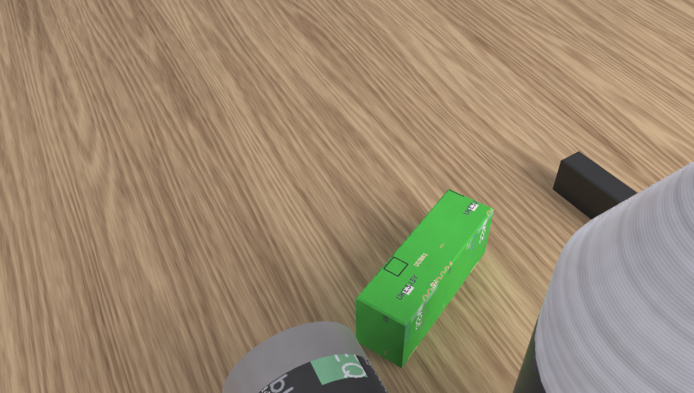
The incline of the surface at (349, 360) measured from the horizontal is 35 degrees.
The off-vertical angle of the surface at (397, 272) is 90 degrees.
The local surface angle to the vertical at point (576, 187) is 0 degrees.
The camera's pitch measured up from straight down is 45 degrees.
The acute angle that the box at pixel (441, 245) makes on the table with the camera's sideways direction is 55 degrees.
